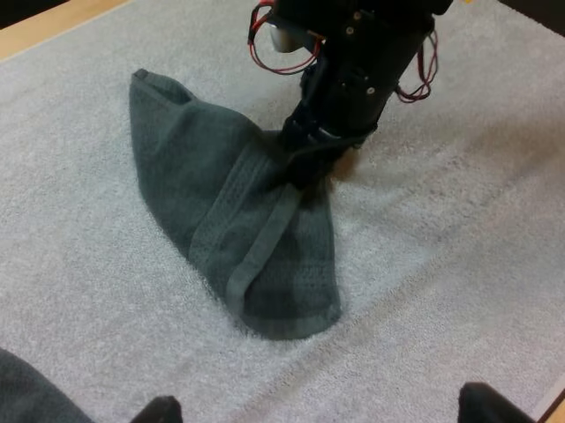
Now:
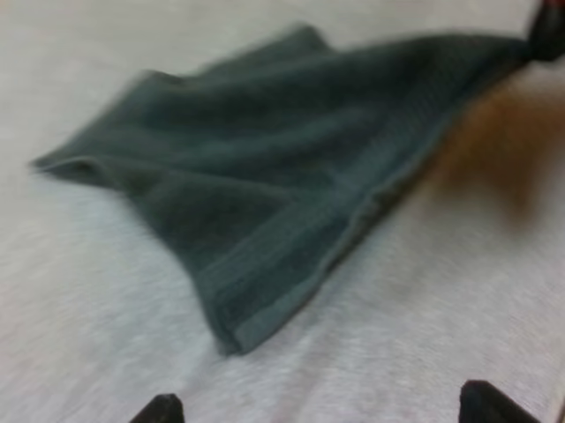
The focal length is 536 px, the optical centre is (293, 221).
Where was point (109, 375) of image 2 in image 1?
[138, 302]
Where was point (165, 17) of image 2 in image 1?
[270, 48]
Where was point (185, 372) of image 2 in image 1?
[199, 318]
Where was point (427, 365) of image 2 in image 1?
[392, 376]
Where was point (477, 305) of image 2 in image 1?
[446, 343]
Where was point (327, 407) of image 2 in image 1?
[302, 382]
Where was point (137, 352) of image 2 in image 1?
[166, 291]
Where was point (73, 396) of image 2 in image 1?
[105, 308]
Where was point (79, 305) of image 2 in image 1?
[133, 242]
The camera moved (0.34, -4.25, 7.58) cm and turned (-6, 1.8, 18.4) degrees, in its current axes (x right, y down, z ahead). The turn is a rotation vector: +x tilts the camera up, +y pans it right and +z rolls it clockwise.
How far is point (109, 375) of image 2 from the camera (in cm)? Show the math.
In image 1: (138, 302)
Lens distortion: small
With the camera's turn undone = (138, 302) rotated by (6, -1.8, -18.4) degrees = (147, 294)
Parallax in y = 294 - 375 = -81 px
Pixels from centre = 294 - 221 = 73 px
Depth = (focal length * move down - pixels from centre * move ahead) / parallax = (536 * (-4.25) - 73 * 7.58) / (-81) = (-2278 - 553.34) / (-81) = -2831.34 / (-81) = 35.0 cm
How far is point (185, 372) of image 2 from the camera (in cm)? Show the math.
In image 1: (199, 318)
Lens distortion: small
With the camera's turn undone = (199, 318) rotated by (6, -1.8, -18.4) degrees = (210, 289)
Parallax in y = 289 - 372 = -83 px
Pixels from centre = 289 - 221 = 68 px
Depth = (focal length * move down - pixels from centre * move ahead) / parallax = (536 * (-4.25) - 68 * 7.58) / (-83) = (-2278 - 515.44) / (-83) = -2793.44 / (-83) = 33.7 cm
